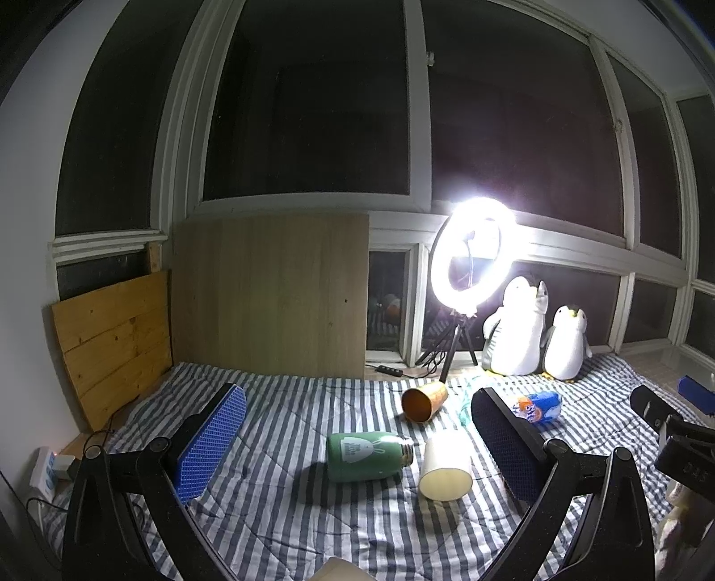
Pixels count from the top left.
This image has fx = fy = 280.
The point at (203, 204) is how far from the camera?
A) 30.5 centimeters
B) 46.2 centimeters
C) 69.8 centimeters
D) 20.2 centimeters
C

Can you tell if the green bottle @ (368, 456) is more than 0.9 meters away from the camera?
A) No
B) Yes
A

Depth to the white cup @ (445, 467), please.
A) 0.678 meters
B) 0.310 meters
B

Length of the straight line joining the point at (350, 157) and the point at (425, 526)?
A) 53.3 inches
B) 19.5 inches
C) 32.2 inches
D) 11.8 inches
C

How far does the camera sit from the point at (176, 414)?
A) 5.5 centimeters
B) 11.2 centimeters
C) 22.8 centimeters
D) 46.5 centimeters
D

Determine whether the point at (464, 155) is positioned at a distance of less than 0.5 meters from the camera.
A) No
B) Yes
A

